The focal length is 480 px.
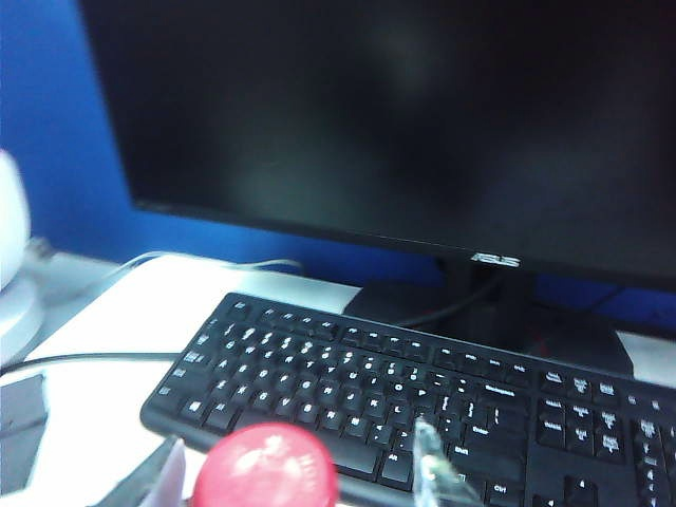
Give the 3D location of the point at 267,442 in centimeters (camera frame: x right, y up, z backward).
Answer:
(-1.7, -4.3, -11.0)

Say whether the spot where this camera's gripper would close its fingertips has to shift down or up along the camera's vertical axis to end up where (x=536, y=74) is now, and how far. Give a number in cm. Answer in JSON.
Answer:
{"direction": "up", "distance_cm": 13.6}

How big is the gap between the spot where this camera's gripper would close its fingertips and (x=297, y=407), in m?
0.290

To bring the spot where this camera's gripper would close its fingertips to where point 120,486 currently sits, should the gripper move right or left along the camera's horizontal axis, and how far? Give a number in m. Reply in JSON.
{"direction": "left", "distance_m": 0.028}

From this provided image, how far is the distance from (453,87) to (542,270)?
140mm

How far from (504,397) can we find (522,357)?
1.73 inches

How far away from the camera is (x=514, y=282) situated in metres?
0.390

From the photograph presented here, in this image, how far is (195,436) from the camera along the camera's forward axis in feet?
1.197

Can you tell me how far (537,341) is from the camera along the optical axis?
44.7 cm

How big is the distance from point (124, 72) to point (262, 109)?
11.1cm

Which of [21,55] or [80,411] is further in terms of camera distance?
[21,55]

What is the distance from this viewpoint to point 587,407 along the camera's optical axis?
1.178 feet

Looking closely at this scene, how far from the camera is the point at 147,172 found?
396mm

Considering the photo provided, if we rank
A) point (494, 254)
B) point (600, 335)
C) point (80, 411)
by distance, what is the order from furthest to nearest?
point (600, 335) > point (80, 411) > point (494, 254)

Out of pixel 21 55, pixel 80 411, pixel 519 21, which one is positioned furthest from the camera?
pixel 21 55

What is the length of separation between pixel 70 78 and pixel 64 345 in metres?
0.299

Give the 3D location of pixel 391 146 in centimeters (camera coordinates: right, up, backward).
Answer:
(3.1, 7.0, -31.8)

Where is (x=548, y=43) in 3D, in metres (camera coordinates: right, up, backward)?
(0.110, 0.112, -0.260)

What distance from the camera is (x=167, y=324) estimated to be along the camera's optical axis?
49.4 cm

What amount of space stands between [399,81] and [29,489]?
1.247ft

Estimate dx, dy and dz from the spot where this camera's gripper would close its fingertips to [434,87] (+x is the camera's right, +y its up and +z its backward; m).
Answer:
(0.063, 0.136, -0.194)

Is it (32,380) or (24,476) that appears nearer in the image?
(24,476)

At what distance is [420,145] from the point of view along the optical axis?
0.312m

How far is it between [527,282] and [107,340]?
1.293 ft

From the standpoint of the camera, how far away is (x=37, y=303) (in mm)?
537

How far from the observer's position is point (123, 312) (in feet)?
1.673

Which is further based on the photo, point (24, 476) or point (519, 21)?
point (24, 476)
